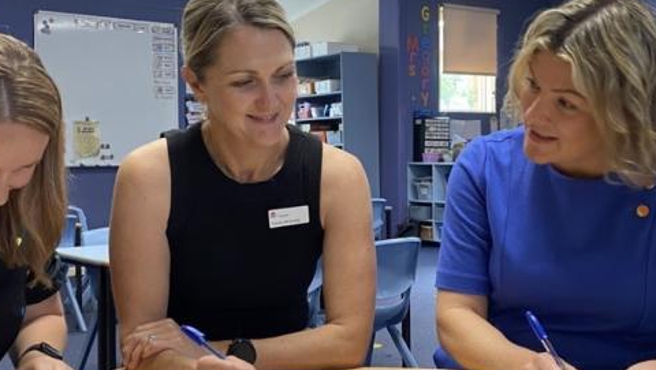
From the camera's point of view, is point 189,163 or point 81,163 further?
point 81,163

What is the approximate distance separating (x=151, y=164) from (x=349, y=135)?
272 inches

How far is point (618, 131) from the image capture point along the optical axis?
1292mm

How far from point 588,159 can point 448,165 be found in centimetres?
653

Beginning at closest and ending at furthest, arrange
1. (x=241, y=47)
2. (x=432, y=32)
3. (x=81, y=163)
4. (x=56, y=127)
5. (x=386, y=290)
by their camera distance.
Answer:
(x=56, y=127), (x=241, y=47), (x=386, y=290), (x=81, y=163), (x=432, y=32)

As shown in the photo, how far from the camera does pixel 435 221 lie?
8.23 meters

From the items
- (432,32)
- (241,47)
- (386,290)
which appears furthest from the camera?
(432,32)

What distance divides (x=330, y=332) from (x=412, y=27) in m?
7.19

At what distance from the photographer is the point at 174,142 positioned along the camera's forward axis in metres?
1.50

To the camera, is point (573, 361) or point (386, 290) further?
point (386, 290)

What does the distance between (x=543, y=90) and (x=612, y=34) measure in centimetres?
14

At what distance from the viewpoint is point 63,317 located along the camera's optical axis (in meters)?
1.41

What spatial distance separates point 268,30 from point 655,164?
0.71m

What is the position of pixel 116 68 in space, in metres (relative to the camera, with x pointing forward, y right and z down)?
(6.42, -1.71, -0.94)

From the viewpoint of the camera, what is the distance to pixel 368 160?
8.47 m

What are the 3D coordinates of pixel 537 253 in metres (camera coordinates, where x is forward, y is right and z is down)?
(1.36, 0.36, 0.12)

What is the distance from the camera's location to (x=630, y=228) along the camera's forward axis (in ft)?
4.35

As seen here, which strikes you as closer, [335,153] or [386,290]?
[335,153]

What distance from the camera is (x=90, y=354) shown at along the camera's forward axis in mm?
4156

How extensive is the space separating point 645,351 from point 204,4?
989mm

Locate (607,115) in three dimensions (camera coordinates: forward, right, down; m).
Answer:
(1.30, 0.46, -0.11)

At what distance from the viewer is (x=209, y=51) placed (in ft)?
4.76

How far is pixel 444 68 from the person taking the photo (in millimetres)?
8635
